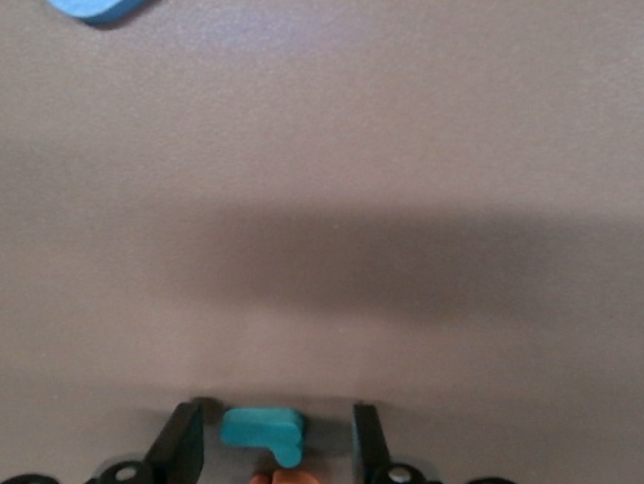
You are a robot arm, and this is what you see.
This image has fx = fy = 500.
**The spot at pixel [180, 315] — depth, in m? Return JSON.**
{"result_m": 0.15}

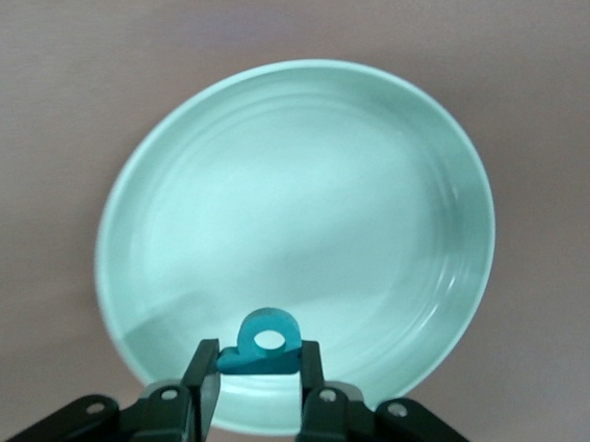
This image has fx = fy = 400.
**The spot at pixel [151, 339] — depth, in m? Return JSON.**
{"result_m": 0.20}

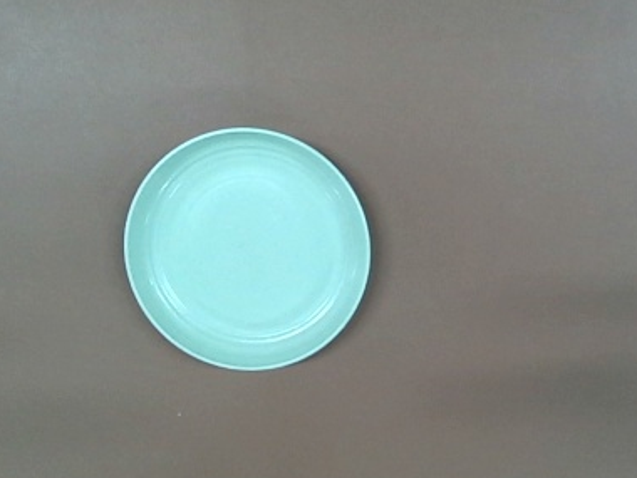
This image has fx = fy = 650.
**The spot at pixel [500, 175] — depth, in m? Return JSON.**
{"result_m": 0.54}

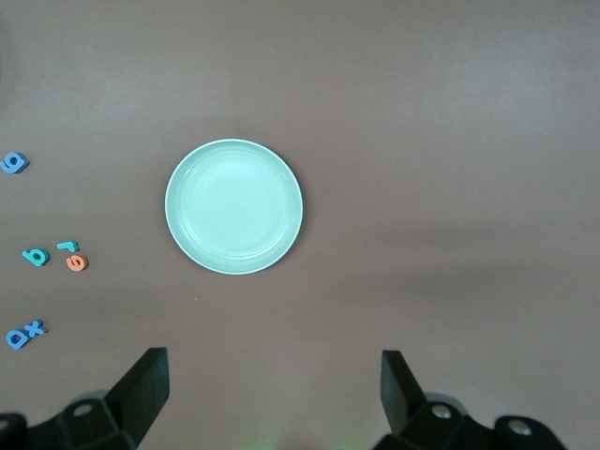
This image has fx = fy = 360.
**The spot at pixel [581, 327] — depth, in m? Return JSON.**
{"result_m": 0.60}

